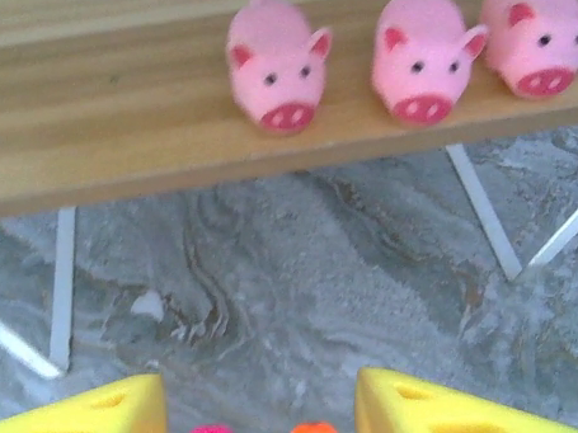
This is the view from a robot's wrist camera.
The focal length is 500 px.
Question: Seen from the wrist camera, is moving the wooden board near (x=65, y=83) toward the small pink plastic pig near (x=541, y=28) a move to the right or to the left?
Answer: right

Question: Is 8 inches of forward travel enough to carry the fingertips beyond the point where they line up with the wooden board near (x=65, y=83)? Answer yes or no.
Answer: yes

